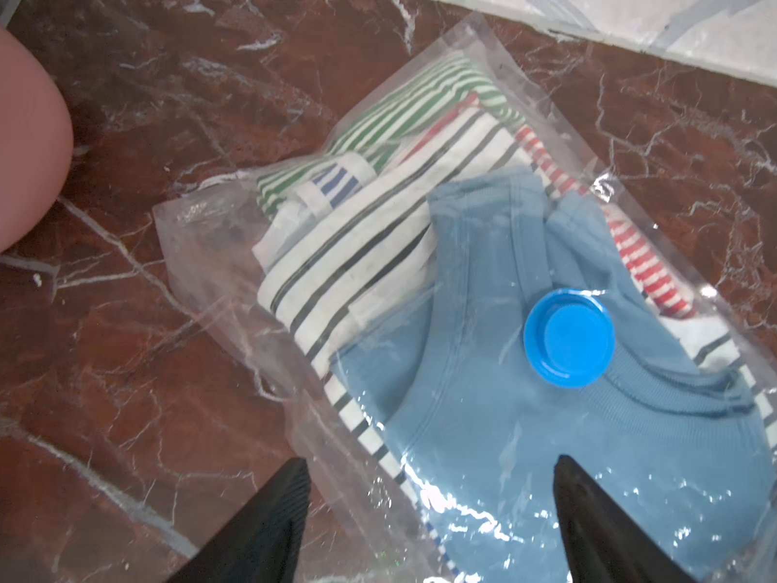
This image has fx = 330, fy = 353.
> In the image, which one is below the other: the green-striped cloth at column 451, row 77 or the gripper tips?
The gripper tips
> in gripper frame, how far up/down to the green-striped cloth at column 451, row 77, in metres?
Up: 0.110 m
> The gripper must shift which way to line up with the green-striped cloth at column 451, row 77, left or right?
Right
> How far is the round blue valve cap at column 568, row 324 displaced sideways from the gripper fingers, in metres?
Right: 0.078 m
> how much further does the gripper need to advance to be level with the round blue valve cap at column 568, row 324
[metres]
About 0.091 m
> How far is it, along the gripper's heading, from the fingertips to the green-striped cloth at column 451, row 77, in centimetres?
About 22.7 cm
